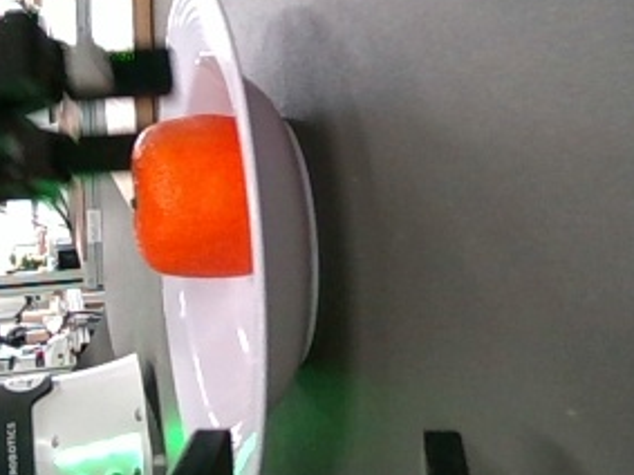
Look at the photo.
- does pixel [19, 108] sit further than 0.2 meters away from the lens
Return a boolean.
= True
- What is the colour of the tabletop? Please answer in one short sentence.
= The tabletop is grey.
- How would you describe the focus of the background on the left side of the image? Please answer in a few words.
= Somewhat blurred.
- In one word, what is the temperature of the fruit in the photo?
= Unknown.
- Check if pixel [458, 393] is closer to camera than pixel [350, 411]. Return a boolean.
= True
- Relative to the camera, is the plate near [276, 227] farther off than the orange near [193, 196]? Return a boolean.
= False
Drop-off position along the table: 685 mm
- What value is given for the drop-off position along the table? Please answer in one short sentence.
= The drop-off position is given as 685 mm.
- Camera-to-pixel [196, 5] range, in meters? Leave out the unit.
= 0.332
